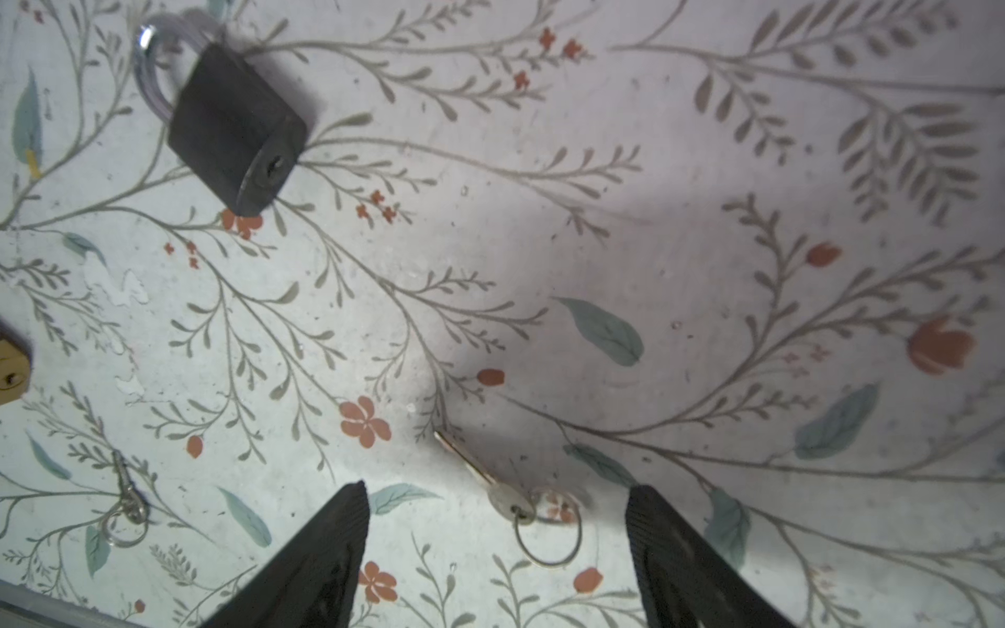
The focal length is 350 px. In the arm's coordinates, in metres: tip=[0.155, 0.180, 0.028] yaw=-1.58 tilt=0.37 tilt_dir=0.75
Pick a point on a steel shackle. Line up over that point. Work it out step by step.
Steel shackle: pixel (147, 71)
Spot straight below the gripper: (509, 466)
Gap right in the picture ≈ -0.113 m
Gap up in the picture ≈ 0.112 m
Picture right, in the arm's axes = (cos(yaw), sin(yaw)) = (cos(-1.58), sin(-1.58)) = (-0.009, -1.000)
Picture up, in the arm's axes = (-sin(yaw), cos(yaw)) = (1.000, -0.009)
Move = gap right × picture right + gap up × picture up = -0.113 × (-0.009, -1.000) + 0.112 × (1.000, -0.009) = (0.113, 0.112) m
Goal = tip + move = (0.155, 0.180) + (0.113, 0.112) = (0.268, 0.292) m
Distance to move = √(0.113² + 0.112²) = 0.159 m
Already lined up (within 0.02 m)? 0.159 ≥ 0.02, so no
